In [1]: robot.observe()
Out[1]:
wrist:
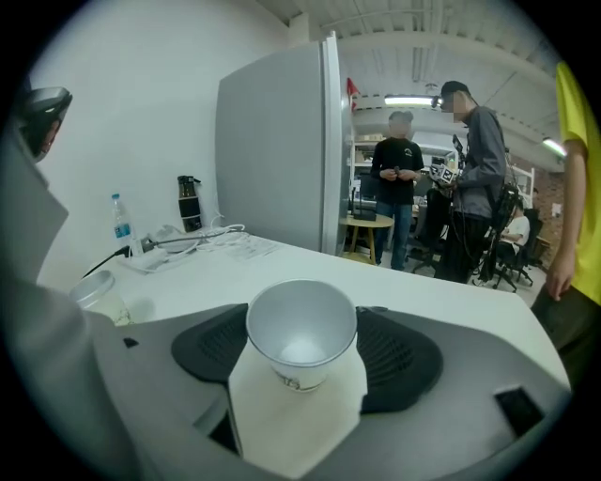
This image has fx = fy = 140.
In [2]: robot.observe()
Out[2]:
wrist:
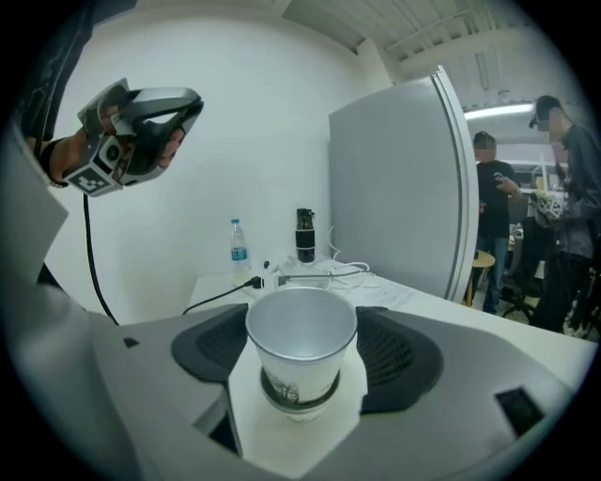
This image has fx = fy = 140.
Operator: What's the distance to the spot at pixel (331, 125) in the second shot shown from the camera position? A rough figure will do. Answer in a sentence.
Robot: Looking through the camera, the spot at pixel (331, 125) in the second shot shown is about 57 cm away.
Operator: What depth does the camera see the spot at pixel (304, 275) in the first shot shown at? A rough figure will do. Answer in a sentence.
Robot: The depth of the spot at pixel (304, 275) in the first shot shown is 29 cm.
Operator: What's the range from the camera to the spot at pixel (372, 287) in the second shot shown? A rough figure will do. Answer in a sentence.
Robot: The spot at pixel (372, 287) in the second shot shown lies at roughly 40 cm from the camera.
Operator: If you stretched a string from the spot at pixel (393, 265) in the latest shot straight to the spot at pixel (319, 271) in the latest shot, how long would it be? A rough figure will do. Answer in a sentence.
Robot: The Euclidean distance from the spot at pixel (393, 265) in the latest shot to the spot at pixel (319, 271) in the latest shot measures 29 cm.
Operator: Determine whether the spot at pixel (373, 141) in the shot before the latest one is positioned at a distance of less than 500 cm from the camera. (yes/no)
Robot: Yes.
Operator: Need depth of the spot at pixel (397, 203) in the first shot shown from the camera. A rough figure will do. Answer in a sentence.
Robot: The spot at pixel (397, 203) in the first shot shown has a depth from the camera of 113 cm.
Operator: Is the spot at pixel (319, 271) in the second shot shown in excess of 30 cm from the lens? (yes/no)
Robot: Yes.
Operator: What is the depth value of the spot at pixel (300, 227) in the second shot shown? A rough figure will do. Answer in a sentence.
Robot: The camera is separated from the spot at pixel (300, 227) in the second shot shown by 65 cm.
